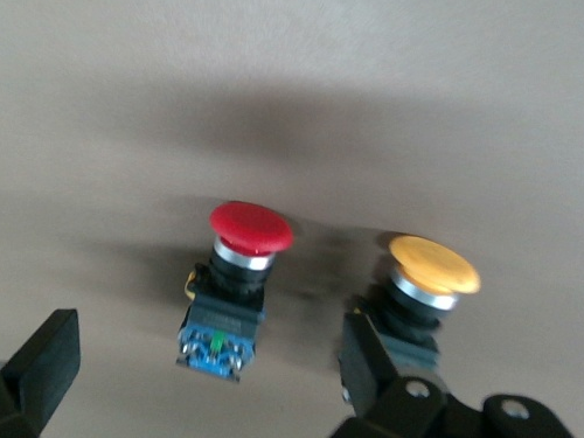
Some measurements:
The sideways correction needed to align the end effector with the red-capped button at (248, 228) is 1.3 centimeters right.
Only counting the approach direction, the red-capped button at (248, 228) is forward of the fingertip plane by 4.4 centimeters.
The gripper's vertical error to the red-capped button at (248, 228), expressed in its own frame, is 2.4 centimeters up.
